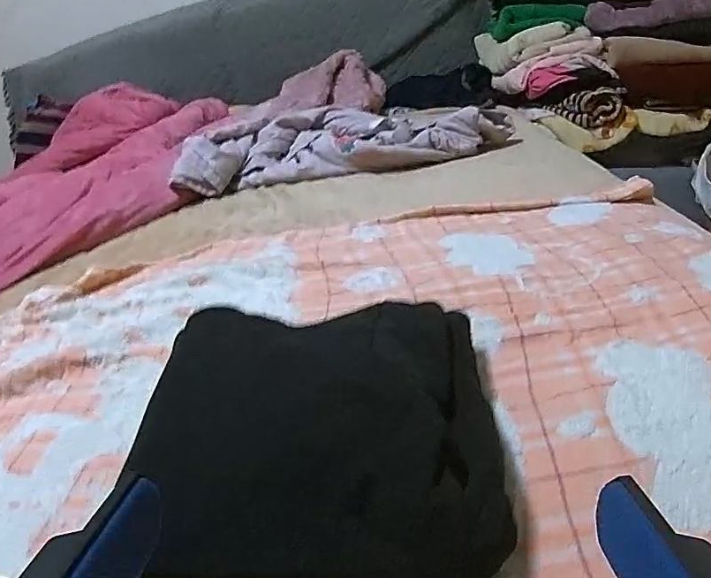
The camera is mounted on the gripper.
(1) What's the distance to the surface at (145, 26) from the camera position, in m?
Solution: 1.997 metres
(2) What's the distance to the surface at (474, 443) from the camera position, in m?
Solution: 0.240 metres
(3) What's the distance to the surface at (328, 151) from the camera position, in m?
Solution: 1.061 metres
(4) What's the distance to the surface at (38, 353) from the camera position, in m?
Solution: 0.534 metres
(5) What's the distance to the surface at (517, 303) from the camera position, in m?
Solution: 0.452 metres
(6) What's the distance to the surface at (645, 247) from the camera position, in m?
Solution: 0.510 metres
